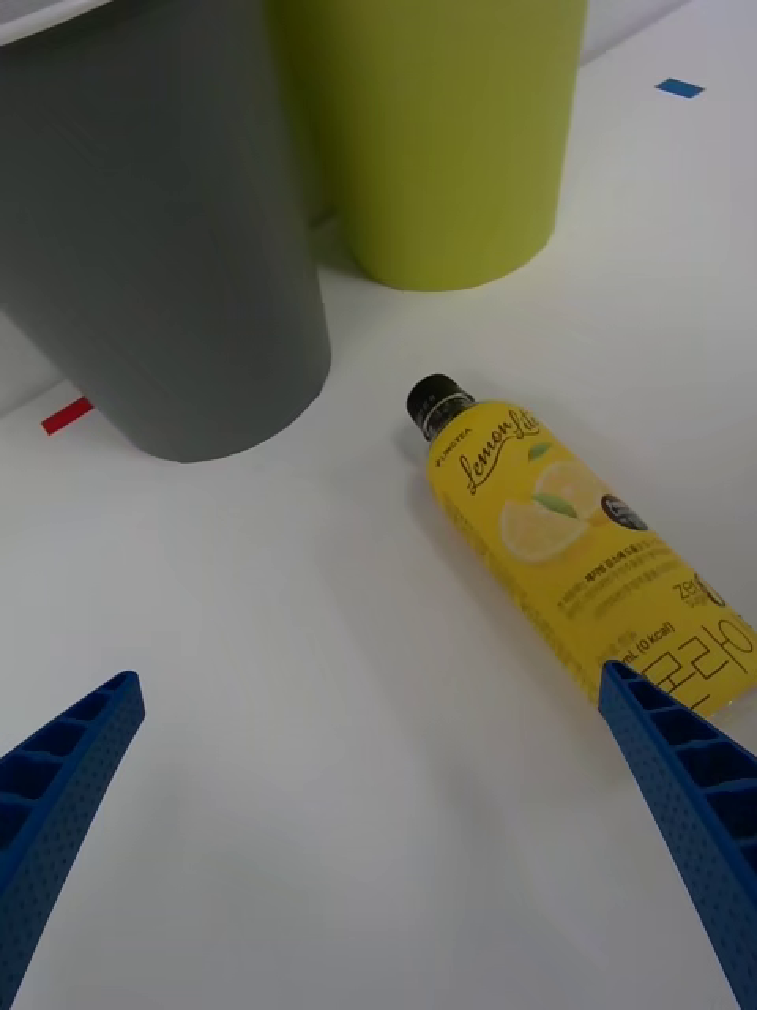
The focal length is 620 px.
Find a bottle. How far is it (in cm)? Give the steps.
Pixel: (582, 565)
Endpoints: (517, 603), (620, 500)
Size in the image = sqrt((620 - 517)^2 + (603 - 500)^2) = 146 px
Real size: about 5.9 cm
Distance = focal length * real size / size in the image = 620 * 5.9 / 146 = 25.1 cm
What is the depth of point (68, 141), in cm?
22.0
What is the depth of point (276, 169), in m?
0.297
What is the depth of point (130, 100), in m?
0.219
